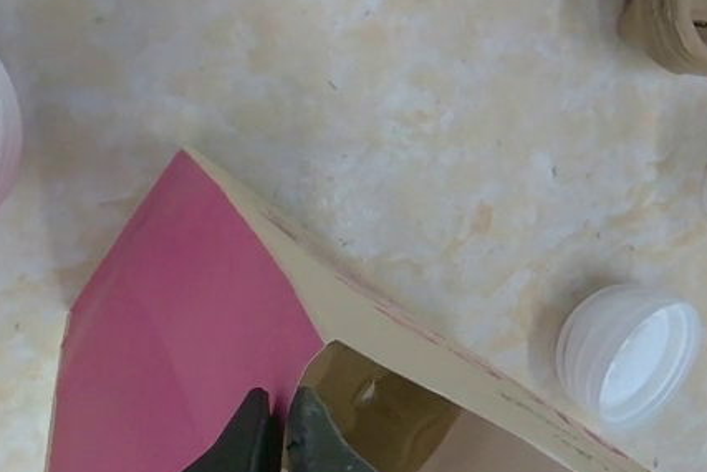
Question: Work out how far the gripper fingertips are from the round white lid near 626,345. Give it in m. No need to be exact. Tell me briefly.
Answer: The separation between the fingertips and the round white lid near 626,345 measures 0.36m.

